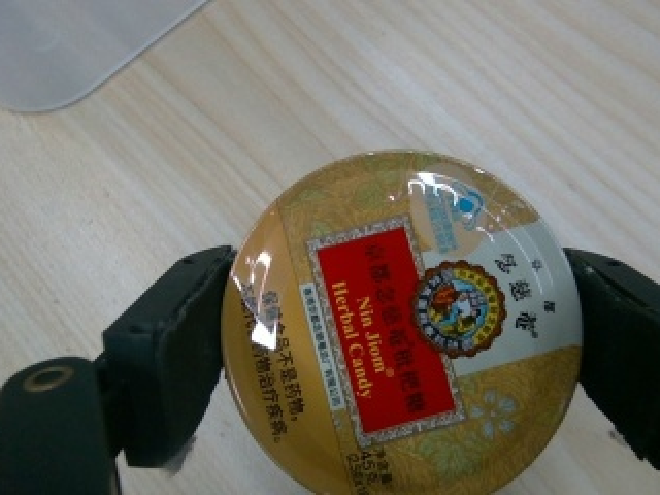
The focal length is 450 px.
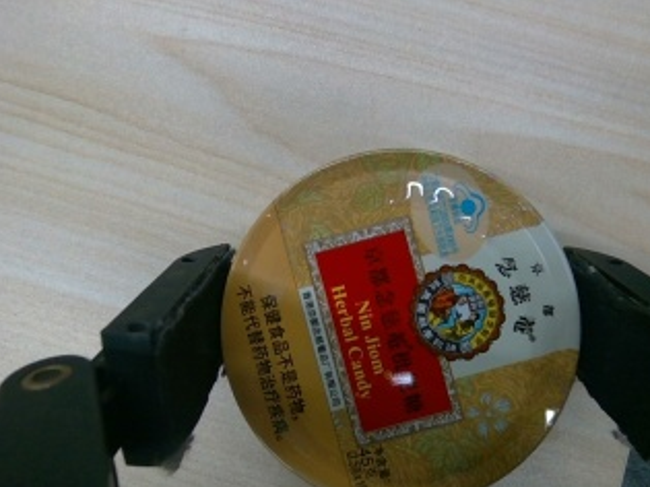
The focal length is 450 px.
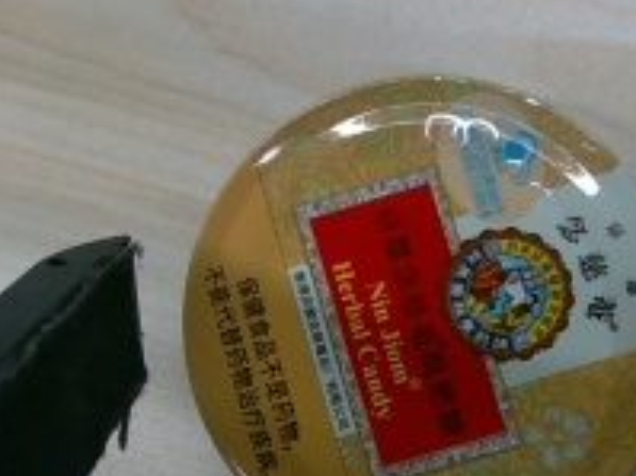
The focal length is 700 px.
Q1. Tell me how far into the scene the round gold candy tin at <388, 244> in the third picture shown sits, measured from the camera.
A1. 9.7cm

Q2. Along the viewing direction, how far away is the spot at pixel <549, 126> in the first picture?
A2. 14.7cm

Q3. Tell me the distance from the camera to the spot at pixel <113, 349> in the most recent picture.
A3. 8.6cm

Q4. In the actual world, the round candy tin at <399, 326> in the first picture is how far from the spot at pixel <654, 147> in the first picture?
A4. 12.7cm

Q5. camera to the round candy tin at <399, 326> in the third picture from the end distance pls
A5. 7.8cm

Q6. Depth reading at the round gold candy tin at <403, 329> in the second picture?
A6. 7.6cm

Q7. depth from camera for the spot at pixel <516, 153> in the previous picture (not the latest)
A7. 11.3cm

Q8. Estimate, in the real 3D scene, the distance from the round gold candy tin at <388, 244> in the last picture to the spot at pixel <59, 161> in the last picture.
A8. 6.7cm

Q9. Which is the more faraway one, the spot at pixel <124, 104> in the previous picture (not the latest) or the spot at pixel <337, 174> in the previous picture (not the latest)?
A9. the spot at pixel <124, 104> in the previous picture (not the latest)

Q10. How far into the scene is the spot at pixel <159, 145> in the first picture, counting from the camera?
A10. 15.2cm

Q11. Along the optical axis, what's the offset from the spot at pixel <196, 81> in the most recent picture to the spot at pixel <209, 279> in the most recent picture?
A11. -2.7cm

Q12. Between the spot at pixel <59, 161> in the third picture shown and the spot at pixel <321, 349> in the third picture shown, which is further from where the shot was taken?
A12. the spot at pixel <59, 161> in the third picture shown

